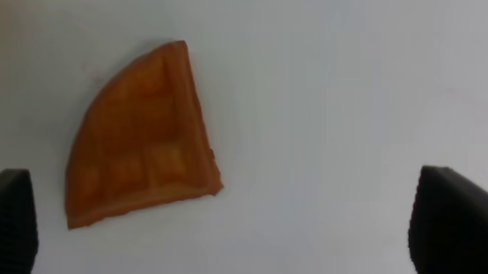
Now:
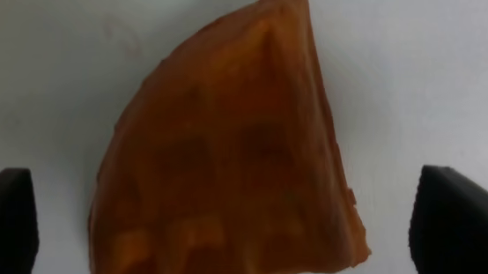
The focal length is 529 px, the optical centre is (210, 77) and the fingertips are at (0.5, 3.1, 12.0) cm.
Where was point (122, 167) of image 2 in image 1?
[88, 127]
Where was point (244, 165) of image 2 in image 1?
[151, 126]
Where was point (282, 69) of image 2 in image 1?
[171, 78]
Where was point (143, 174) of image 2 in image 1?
[98, 131]
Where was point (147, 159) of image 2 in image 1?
[101, 123]
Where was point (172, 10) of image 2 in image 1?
[120, 57]
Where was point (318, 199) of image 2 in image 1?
[190, 145]
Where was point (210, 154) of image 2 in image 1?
[134, 120]
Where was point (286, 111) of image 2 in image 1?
[173, 98]
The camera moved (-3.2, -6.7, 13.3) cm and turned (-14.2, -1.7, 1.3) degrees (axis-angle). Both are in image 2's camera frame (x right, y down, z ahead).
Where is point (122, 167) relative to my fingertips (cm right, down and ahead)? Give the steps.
In image 1: (88, 127)
Lens distortion: small
Without the rotation = (88, 127) rotated by (14.2, 1.7, -1.3) degrees = (103, -2)
Parallax in y = -2 - 167 = -169 px
Pixels from centre = -2 - 77 = -79 px
Depth = (focal length · move down - pixels from centre · move ahead) / parallax = (529 · (-6.7) - (-79) · 13.3) / (-169) = (-3544.3 - (-1050.7)) / (-169) = -2493.6 / (-169) = 14.8 cm
Right of the camera = (x - centre x) · depth / focal length = (122 - 210) · 14.8 / 529 = -2.5 cm
Down from the camera = (y - centre y) · depth / focal length = (167 - 77) · 14.8 / 529 = 2.5 cm
From the fingertips = (right, down, depth) - fingertips = (-2.5, 2.5, 14.8) - (0.5, 3.1, 12.0) = (-3.0, -0.6, 2.8) cm
Between the fingers? no
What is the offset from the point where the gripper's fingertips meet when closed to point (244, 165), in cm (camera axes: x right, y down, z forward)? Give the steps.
In image 1: (151, 126)
Lens distortion: small
Without the rotation = (151, 126) rotated by (14.2, 1.7, -1.3) degrees = (166, -5)
Parallax in y = -5 - 165 = -170 px
Pixels from centre = -5 - 77 = -82 px
Depth = (focal length · move down - pixels from centre · move ahead) / parallax = (529 · (-6.7) - (-82) · 13.3) / (-170) = (-3544.3 - (-1090.6)) / (-170) = -2453.7 / (-170) = 14.4 cm
Right of the camera = (x - centre x) · depth / focal length = (244 - 210) · 14.4 / 529 = 0.9 cm
Down from the camera = (y - centre y) · depth / focal length = (165 - 77) · 14.4 / 529 = 2.4 cm
From the fingertips = (right, down, depth) - fingertips = (0.9, 2.4, 14.4) - (0.5, 3.1, 12.0) = (0.4, -0.7, 2.4) cm
Between the fingers? no
